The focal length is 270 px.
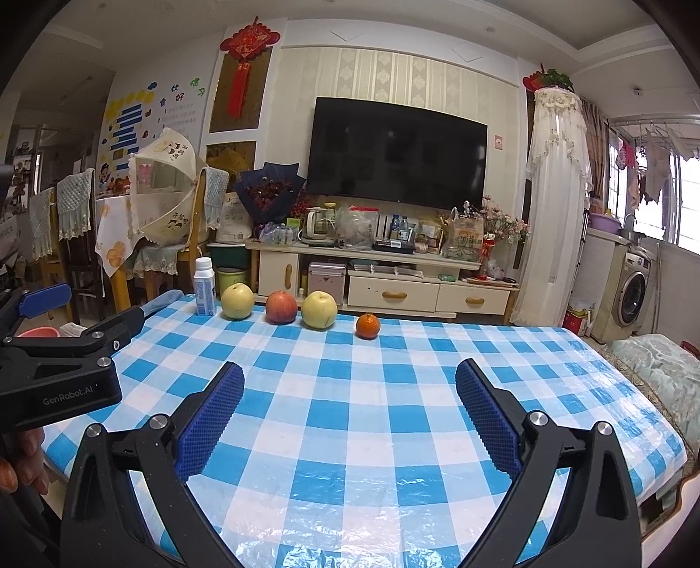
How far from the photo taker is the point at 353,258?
5.444 ft

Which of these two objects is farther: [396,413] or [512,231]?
[512,231]

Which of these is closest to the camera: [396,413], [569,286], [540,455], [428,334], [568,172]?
[540,455]

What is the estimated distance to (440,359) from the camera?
19.79 inches

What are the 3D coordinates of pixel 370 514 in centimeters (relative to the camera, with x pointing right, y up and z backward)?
(1.8, -22.5, -19.8)

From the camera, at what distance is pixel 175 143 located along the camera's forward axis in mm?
1126

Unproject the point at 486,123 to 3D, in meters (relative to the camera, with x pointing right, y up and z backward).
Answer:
(1.013, 1.254, -1.572)

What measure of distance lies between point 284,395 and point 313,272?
1.214 meters

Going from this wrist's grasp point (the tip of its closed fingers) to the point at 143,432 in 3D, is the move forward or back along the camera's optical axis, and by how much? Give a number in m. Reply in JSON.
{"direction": "back", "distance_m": 0.074}

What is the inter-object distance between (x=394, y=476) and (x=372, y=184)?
1.712 metres

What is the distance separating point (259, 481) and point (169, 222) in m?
1.481

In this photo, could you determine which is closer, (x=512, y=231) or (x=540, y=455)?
(x=540, y=455)

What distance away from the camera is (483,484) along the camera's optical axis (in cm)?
22.6

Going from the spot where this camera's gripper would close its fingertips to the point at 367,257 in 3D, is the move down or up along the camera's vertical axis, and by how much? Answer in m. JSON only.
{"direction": "up", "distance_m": 0.223}

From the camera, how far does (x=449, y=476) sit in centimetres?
24.4

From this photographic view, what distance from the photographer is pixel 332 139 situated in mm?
1592

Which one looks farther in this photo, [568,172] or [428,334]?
[568,172]

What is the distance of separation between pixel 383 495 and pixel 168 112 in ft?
8.743

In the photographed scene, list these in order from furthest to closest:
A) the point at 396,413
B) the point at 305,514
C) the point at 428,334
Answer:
the point at 428,334, the point at 396,413, the point at 305,514

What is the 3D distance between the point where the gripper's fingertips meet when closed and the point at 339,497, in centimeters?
20.1

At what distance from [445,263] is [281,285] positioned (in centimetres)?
102.0

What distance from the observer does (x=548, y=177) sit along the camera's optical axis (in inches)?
52.78

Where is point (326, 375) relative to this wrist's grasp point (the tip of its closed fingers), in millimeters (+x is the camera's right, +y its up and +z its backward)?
(-45, -107, -304)

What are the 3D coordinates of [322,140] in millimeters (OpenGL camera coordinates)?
(-198, 989, -1596)

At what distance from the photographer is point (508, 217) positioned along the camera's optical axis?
5.559ft

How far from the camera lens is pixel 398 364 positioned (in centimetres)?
48.3

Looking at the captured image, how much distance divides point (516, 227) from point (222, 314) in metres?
1.824
